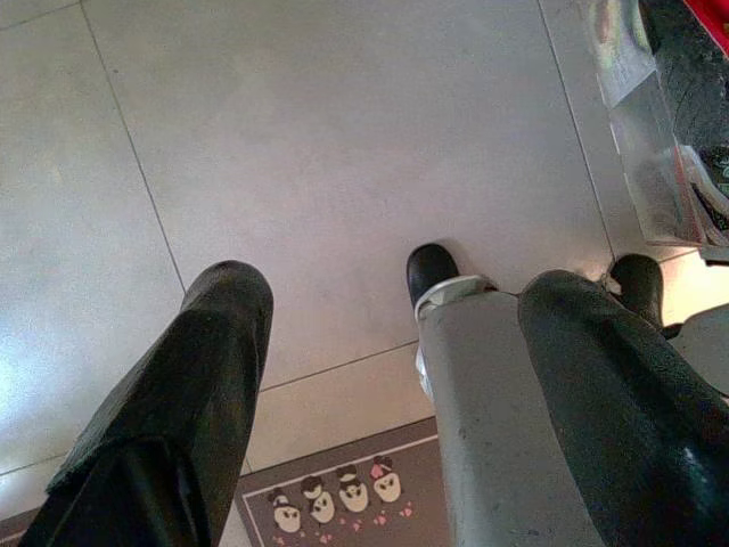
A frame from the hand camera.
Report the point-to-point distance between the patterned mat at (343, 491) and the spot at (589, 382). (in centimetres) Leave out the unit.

66.8

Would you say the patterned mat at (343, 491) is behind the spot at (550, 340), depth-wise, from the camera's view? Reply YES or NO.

YES

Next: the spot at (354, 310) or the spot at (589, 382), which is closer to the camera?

spot at (589, 382)

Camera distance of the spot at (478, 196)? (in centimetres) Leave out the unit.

61.5

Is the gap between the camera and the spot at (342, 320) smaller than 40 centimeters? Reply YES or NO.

NO

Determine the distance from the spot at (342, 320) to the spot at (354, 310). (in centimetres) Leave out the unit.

2.2

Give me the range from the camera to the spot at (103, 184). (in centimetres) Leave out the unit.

62.4

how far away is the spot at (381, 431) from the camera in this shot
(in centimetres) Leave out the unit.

65.6

